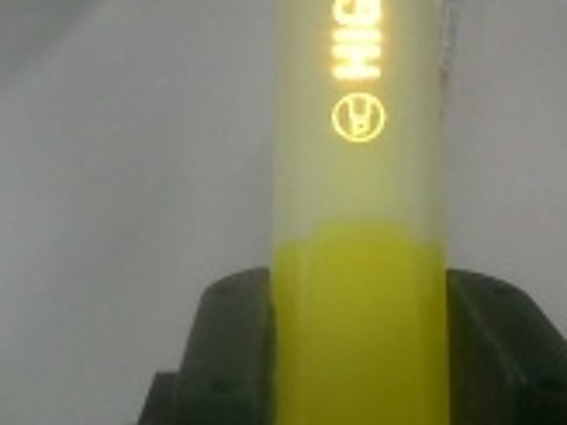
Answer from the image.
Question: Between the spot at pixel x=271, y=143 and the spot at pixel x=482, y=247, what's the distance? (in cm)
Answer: 6

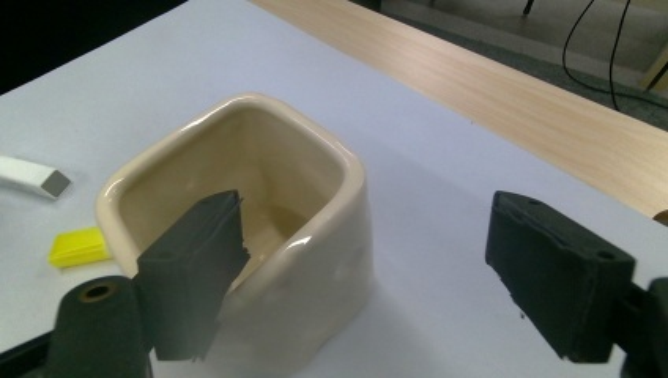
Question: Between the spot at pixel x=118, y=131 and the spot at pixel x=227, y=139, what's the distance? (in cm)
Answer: 22

